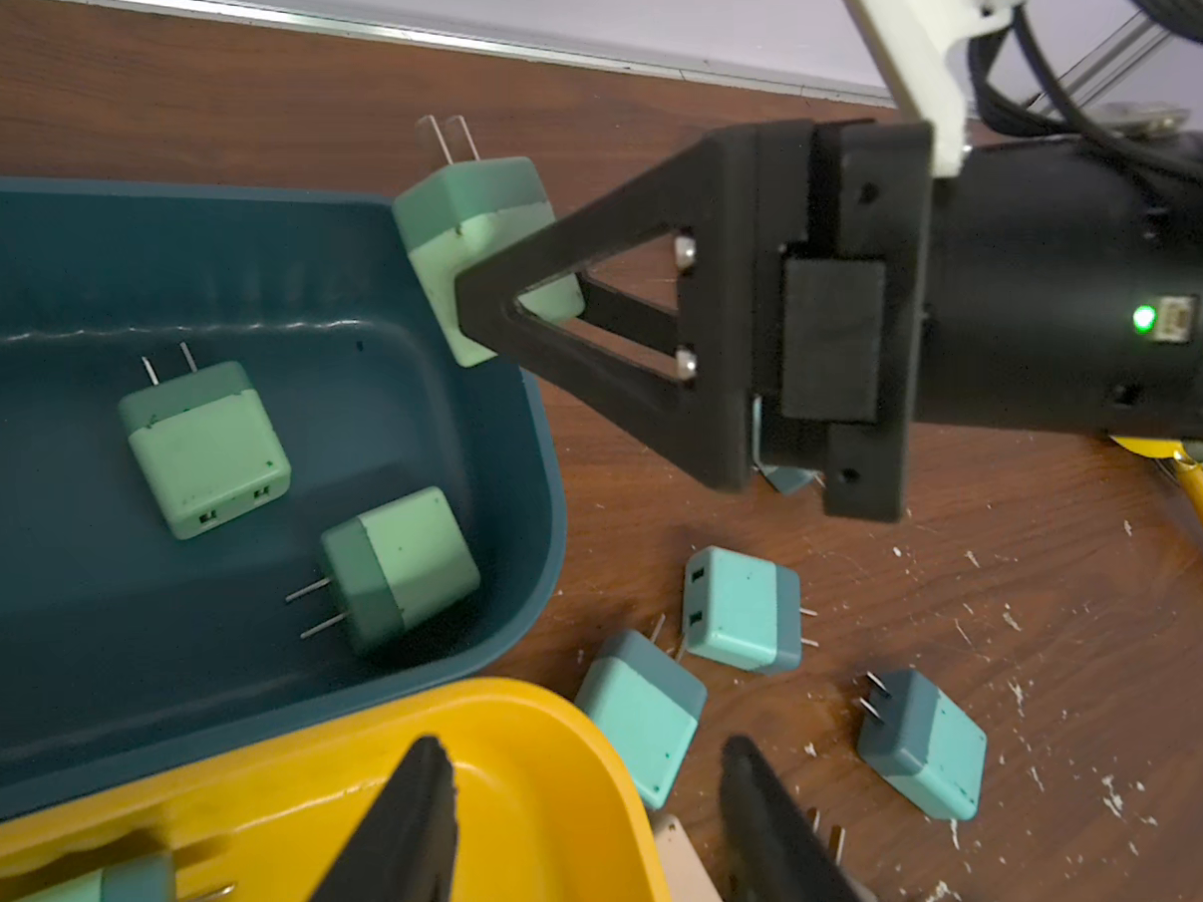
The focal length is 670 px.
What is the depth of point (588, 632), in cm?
27.9
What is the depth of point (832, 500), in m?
0.114
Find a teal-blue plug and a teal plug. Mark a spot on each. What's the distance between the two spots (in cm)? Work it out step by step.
Teal-blue plug: at (744, 612), depth ≈ 28.1 cm
Teal plug: at (923, 742), depth ≈ 28.5 cm
Gap across the image ≈ 9.4 cm
Depth gap = 28.5 - 28.1 = 0.4 cm
Distance = √(gap across the image² + depth gap²) = √(9.4² + 0.4²) = 9.4 cm
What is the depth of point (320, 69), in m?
0.366
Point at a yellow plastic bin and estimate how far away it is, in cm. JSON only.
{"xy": [258, 811], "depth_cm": 20.4}
